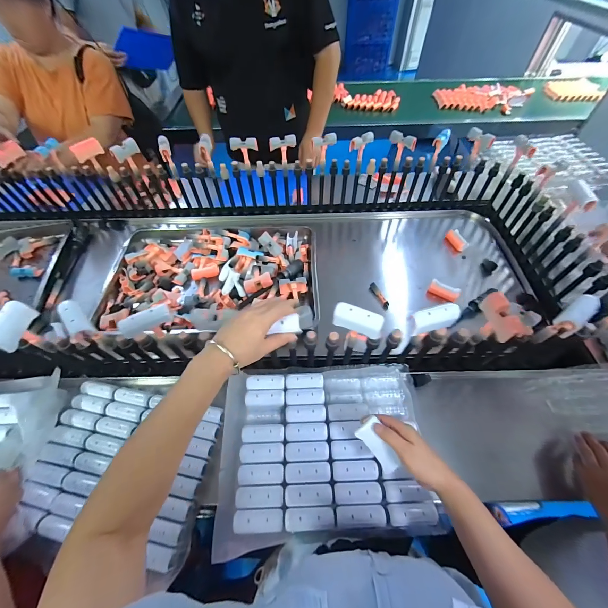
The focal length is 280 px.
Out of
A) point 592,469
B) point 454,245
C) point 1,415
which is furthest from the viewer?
point 454,245

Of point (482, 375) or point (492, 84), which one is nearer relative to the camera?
point (482, 375)

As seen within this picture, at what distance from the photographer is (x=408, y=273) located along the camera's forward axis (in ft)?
3.85

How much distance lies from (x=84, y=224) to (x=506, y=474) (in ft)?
4.51

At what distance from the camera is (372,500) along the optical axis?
438mm

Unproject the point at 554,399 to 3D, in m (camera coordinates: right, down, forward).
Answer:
(0.523, 0.201, 0.577)

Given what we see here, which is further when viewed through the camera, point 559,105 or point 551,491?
point 559,105

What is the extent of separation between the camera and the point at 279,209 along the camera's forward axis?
0.99 meters

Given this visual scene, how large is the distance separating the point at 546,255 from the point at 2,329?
3.835ft

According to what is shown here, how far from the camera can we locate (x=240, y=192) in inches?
36.17

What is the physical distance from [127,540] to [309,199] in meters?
0.92

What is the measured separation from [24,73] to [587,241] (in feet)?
5.72

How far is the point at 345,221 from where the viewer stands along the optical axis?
3.431 feet

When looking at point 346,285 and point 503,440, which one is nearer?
point 503,440

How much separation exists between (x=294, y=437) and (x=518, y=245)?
0.85 meters

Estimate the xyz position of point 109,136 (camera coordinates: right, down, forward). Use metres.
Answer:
(-0.717, -0.615, 1.016)

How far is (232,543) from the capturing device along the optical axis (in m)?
0.43

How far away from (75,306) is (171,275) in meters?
0.37

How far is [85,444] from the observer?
0.53m

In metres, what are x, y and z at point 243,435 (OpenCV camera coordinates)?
(-0.107, 0.235, 0.493)

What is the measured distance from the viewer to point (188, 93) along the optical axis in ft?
3.49

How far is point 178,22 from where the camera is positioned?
0.91 m

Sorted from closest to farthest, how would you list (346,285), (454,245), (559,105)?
(454,245) < (346,285) < (559,105)
